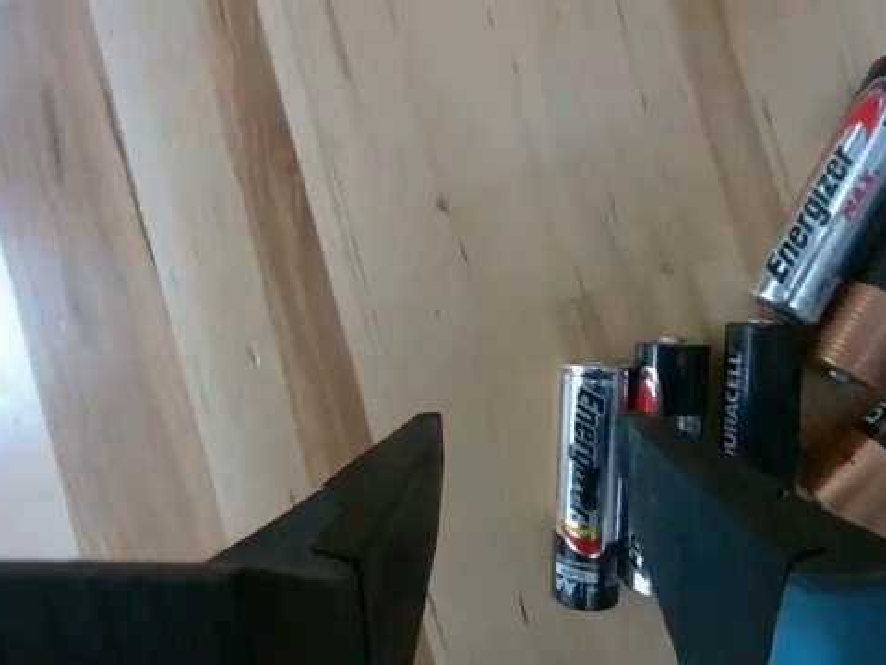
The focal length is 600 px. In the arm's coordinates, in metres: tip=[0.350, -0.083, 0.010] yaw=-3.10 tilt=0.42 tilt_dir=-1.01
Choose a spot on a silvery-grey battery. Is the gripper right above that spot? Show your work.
Silvery-grey battery: at (857, 176)
Spot straight below the gripper: (549, 432)
Error right in the image ≈ 0.056 m
Error up in the image ≈ 0.049 m
Image right, in the arm's axes = (cos(yaw), sin(yaw)) = (cos(-3.10), sin(-3.10)) = (-0.999, -0.042)
Image up, in the arm's axes = (-sin(yaw), cos(yaw)) = (0.042, -0.999)
Move = error right · image right + error up · image up = 0.056 · (-0.999, -0.042) + 0.049 · (0.042, -0.999) = (-0.054, -0.051) m
New position = tip + move = (0.350, -0.083) + (-0.054, -0.051) = (0.296, -0.134) m
Distance to move = √((-0.054)² + (-0.051)²) = 0.074 m
Lined up (within 0.02 m)? 0.074 ≥ 0.02, so no
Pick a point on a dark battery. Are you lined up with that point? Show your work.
Dark battery: at (763, 342)
Spot straight below the gripper: (549, 432)
Error right in the image ≈ 0.040 m
Error up in the image ≈ 0.018 m
Image right, in the arm's axes = (cos(yaw), sin(yaw)) = (cos(-3.10), sin(-3.10)) = (-0.999, -0.042)
Image up, in the arm's axes = (-sin(yaw), cos(yaw)) = (0.042, -0.999)
Move = error right · image right + error up · image up = 0.040 · (-0.999, -0.042) + 0.018 · (0.042, -0.999) = (-0.039, -0.020) m
New position = tip + move = (0.350, -0.083) + (-0.039, -0.020) = (0.311, -0.103) m
Distance to move = √((-0.039)² + (-0.020)²) = 0.044 m
Lined up (within 0.02 m)? 0.044 ≥ 0.02, so no
